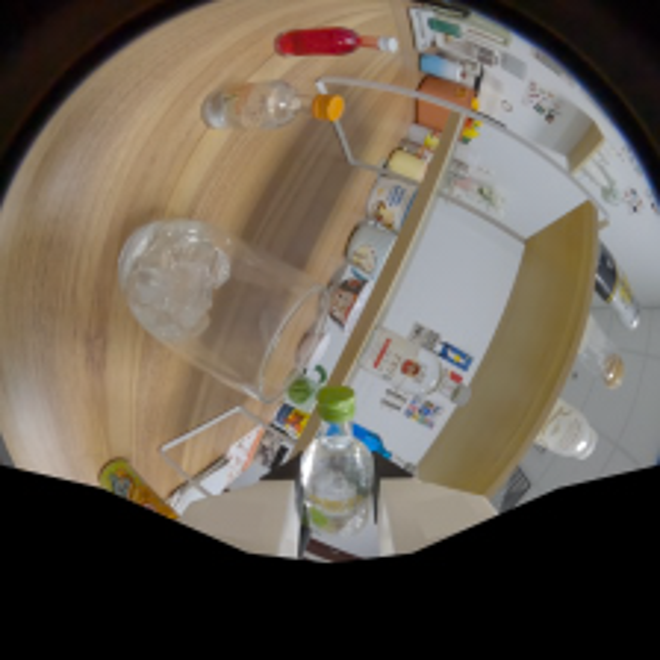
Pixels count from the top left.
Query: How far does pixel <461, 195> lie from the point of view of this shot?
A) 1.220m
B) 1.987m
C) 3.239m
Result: A
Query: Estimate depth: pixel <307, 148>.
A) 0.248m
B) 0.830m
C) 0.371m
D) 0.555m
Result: A
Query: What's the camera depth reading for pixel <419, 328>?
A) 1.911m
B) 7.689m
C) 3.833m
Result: A
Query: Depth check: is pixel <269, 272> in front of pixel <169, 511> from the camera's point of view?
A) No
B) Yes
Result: B
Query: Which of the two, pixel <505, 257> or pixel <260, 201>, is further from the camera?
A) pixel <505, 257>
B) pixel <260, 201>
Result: A
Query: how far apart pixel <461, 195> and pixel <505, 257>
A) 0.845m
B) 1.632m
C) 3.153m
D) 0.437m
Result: A
